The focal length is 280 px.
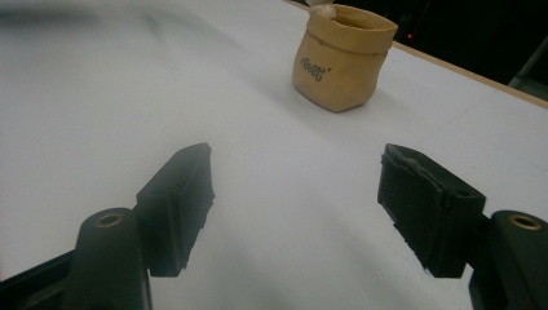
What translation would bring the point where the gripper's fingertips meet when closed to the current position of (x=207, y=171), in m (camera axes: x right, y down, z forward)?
(-0.031, -0.003, -0.018)

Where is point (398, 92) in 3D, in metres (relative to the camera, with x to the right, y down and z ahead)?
(0.144, -0.073, 0.320)

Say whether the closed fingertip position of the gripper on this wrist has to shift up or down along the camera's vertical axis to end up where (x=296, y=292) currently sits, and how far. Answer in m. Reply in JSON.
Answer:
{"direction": "down", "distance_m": 0.057}

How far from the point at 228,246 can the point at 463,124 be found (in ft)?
0.869

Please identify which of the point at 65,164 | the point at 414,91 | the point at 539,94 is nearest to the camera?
the point at 65,164

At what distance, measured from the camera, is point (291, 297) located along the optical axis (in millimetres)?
132

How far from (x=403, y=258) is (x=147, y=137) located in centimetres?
18.7

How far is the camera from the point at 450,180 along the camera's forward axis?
0.254 feet

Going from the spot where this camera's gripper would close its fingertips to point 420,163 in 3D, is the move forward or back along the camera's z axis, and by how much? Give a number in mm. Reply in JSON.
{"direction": "back", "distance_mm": 25}

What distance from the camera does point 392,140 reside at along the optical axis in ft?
0.798

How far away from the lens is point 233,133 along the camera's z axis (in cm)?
22.3

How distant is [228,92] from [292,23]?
26.7 centimetres

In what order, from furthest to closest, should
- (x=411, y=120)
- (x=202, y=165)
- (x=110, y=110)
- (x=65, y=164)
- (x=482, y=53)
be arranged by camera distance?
(x=482, y=53)
(x=411, y=120)
(x=110, y=110)
(x=65, y=164)
(x=202, y=165)

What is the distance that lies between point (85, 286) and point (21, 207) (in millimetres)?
145

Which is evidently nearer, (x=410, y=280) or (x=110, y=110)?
(x=410, y=280)

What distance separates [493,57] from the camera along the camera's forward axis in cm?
135.4

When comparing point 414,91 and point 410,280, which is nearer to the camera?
point 410,280

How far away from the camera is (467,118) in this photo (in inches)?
11.53

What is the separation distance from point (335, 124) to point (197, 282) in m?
0.174

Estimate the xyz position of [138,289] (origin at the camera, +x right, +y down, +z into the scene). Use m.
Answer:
(-0.023, 0.023, 0.048)

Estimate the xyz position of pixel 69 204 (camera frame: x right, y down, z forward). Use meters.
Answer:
(-0.113, 0.027, 0.155)

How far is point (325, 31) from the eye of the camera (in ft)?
0.764

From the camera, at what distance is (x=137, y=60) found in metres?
0.300

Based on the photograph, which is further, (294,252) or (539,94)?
(539,94)

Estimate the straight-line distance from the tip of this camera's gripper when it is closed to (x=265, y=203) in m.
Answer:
0.066

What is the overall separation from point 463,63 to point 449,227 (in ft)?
5.807

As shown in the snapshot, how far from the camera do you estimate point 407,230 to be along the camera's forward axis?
8.9 centimetres
